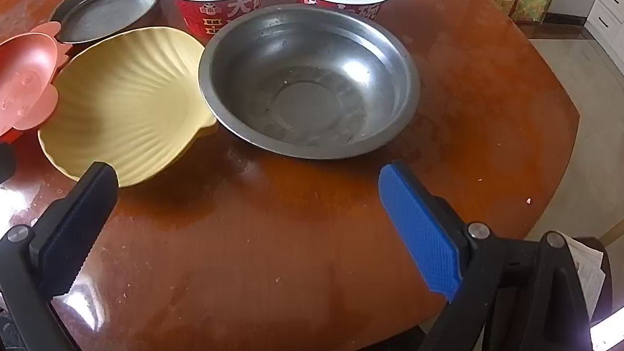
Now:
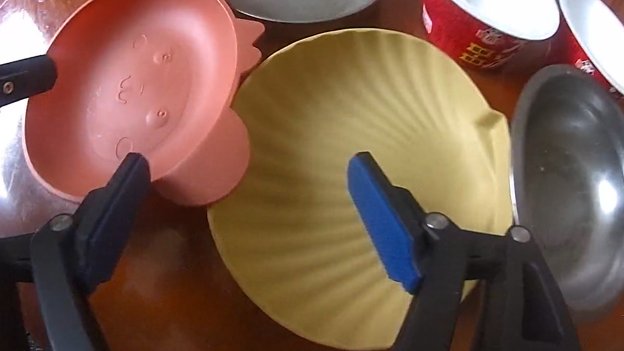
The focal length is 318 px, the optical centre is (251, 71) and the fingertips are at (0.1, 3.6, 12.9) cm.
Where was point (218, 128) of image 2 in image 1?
[43, 94]
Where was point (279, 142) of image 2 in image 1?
[83, 104]
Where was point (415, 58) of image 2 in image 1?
[163, 39]
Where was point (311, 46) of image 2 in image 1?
[98, 47]
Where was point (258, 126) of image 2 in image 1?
[69, 96]
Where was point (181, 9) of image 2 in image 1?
[34, 51]
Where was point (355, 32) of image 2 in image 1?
[123, 35]
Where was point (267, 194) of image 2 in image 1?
[75, 129]
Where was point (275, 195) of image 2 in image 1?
[80, 129]
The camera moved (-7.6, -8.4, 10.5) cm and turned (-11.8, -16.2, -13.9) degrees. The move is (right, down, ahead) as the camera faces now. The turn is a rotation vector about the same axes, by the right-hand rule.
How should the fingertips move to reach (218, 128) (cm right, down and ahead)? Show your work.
Match in image 1: (43, 94)
Lens distortion: large, but it mostly cancels out here
With the camera's turn undone = (43, 94) rotated by (11.8, 16.2, 13.9) degrees = (159, -6)
Disparity in y = -6 - 128 = -134 px
Pixels from centre = -6 - 71 = -77 px
Depth = (focal length * move down - pixels from centre * move ahead) / disparity = (318 * (-8.4) - (-77) * 10.5) / (-134) = (-2671.2 - (-808.5)) / (-134) = -1862.7 / (-134) = 13.9 cm
Right of the camera = (x - centre x) * depth / focal length = (218 - 251) * 13.9 / 318 = -1.4 cm
Down from the camera = (y - centre y) * depth / focal length = (128 - 71) * 13.9 / 318 = 2.5 cm
Offset = (right, down, depth) - fingertips = (-1.4, 2.5, 13.9) - (0.1, 3.6, 12.9) = (-1.5, -1.1, 1.0) cm
Would the fingertips close on that exact spot? maybe
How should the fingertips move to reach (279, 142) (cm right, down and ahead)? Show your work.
Match in image 1: (83, 104)
Lens distortion: large, but it mostly cancels out here
With the camera's turn undone = (83, 104) rotated by (11.8, 16.2, 13.9) degrees = (189, 11)
Disparity in y = 11 - 142 = -131 px
Pixels from centre = 11 - 71 = -60 px
Depth = (focal length * move down - pixels from centre * move ahead) / disparity = (318 * (-8.4) - (-60) * 10.5) / (-131) = (-2671.2 - (-630)) / (-131) = -2041.2 / (-131) = 15.6 cm
Right of the camera = (x - centre x) * depth / focal length = (279 - 251) * 15.6 / 318 = 1.4 cm
Down from the camera = (y - centre y) * depth / focal length = (142 - 71) * 15.6 / 318 = 3.5 cm
Offset = (right, down, depth) - fingertips = (1.4, 3.5, 15.6) - (0.1, 3.6, 12.9) = (1.3, -0.1, 2.7) cm
Would the fingertips close on that exact spot? no
